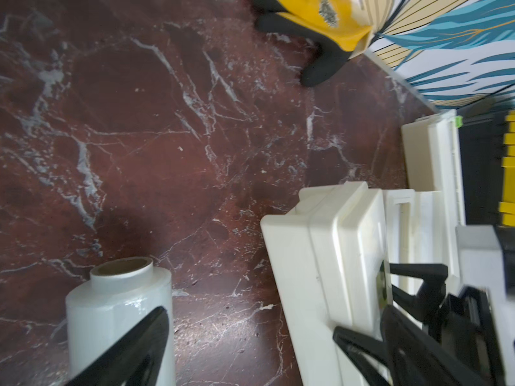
Where is the plastic wrap roll left-right relative to the gripper fingers, and how far (cm)? No need to be exact. Digits only. Use signs: + is right.
-10
Tell me the along-axis distance from the gripper's tips to the plastic wrap roll. [cm] No need to be exact. Digits only.
4
